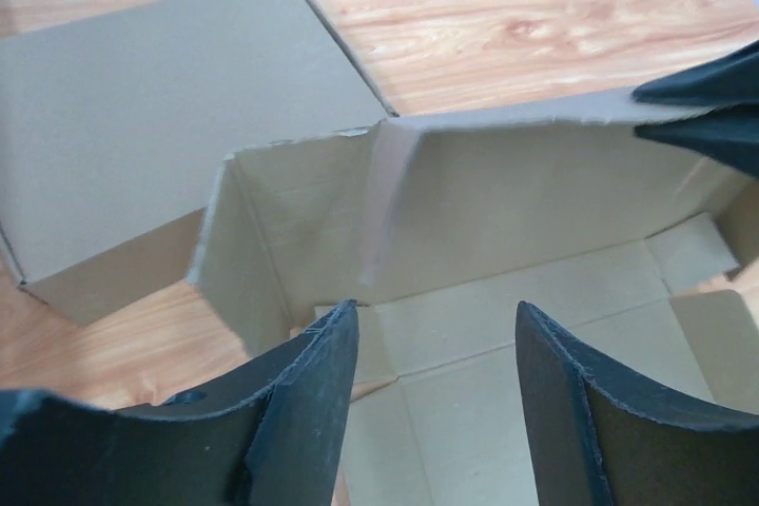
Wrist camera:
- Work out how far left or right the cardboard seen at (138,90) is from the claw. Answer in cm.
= left: 21.2
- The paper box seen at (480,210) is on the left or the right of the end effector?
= right
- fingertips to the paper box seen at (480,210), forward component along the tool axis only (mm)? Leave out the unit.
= 121
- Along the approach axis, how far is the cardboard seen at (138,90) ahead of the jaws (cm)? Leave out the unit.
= 21.0
